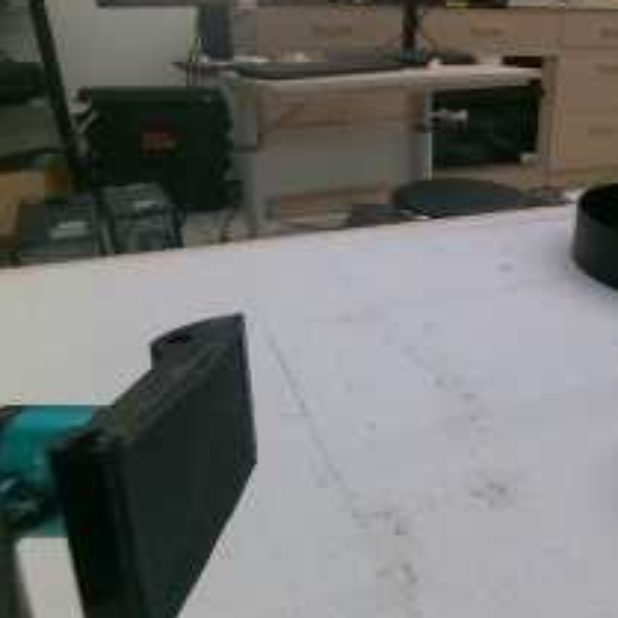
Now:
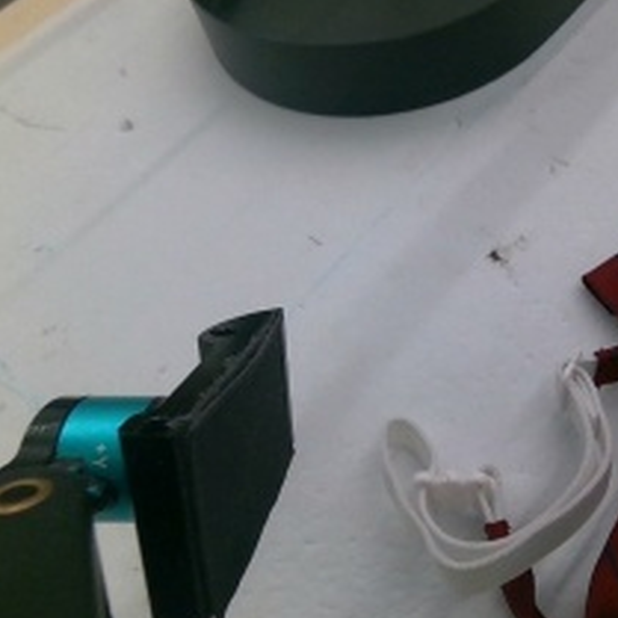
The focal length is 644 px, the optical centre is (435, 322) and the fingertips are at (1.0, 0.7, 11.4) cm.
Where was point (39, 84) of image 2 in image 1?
[458, 240]
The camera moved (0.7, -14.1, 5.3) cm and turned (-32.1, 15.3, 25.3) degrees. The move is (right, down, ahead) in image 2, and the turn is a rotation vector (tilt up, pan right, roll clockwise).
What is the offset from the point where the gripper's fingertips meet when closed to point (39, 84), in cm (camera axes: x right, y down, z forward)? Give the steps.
Same point in image 1: (458, 240)
Lens distortion: small
Without the rotation = (458, 240) rotated by (32.1, -15.3, -25.3) degrees = (117, -163)
Disparity in y = -163 − 84 = -247 px
Pixels from centre = -163 − 322 = -485 px
Depth = (focal length × move down − pixels from centre × move ahead) ÷ disparity = (644 × (-14.1) − (-485) × 5.3) ÷ (-247) = (-9080.4 − (-2570.5)) ÷ (-247) = -6509.9 ÷ (-247) = 26.4 cm
Right of the camera ≈ -16.4 cm
Down from the camera ≈ -9.9 cm
From the fingertips = (right, down, depth) − fingertips = (-16.4, -9.9, 26.4) − (1.0, 0.7, 11.4) = (-17.4, -10.6, 15.0) cm
Would closing now pinch that exact spot? no
